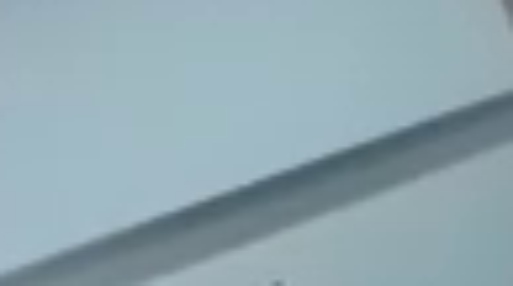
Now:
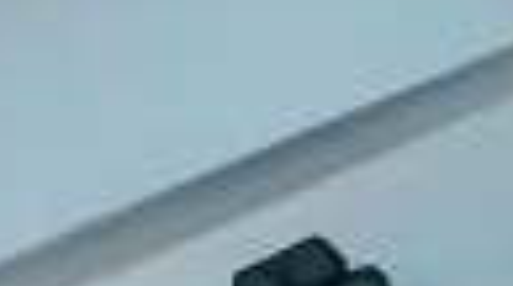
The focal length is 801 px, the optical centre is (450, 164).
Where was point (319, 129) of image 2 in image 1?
[286, 176]
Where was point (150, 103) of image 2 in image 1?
[116, 139]
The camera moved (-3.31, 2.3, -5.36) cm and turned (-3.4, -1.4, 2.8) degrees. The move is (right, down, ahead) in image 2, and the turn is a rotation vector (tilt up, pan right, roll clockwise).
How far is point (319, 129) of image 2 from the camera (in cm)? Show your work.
In image 1: (286, 176)
Lens distortion: small
Without the rotation = (286, 176) rotated by (3.4, 1.4, -2.8) degrees = (306, 136)
Parallax in x = 306 − 319 = -13 px
Pixels from centre = 306 − 450 = -144 px
Depth = (focal length × move right − pixels from centre × move ahead) ÷ parallax = (801 × (-3.31) − (-144) × (-5.36)) ÷ (-13) = (-2651.31 − 771.84) ÷ (-13) = -3423.15 ÷ (-13) = 263.3 cm
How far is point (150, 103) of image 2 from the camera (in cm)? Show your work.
In image 1: (116, 139)
Lens distortion: too large to triangulate
Depth ≈ 243.1 cm
